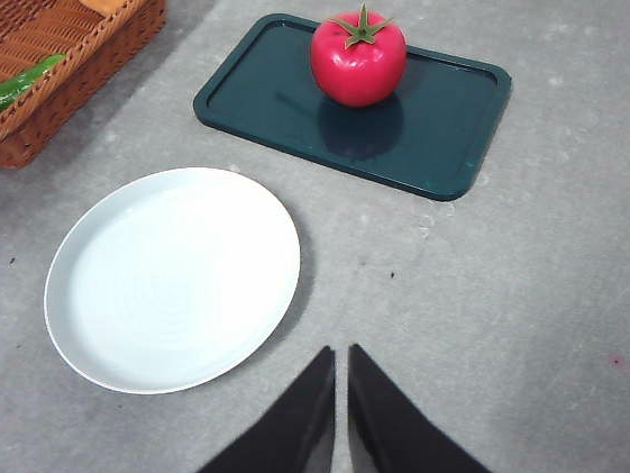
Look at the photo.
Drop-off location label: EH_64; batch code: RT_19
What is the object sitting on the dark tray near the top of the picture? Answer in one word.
Tomato
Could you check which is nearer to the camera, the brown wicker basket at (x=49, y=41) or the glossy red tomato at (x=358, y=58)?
the glossy red tomato
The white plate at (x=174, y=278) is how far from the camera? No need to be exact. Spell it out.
thirty-nine centimetres
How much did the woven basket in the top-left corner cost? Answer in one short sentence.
I can't tell the basket's price from the photo.
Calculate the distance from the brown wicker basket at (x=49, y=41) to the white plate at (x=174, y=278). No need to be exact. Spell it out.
thirty-three centimetres
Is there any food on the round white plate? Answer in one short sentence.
No, the round white plate is empty.
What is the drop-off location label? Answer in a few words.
EH_64
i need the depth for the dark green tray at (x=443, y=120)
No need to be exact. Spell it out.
forty-four centimetres
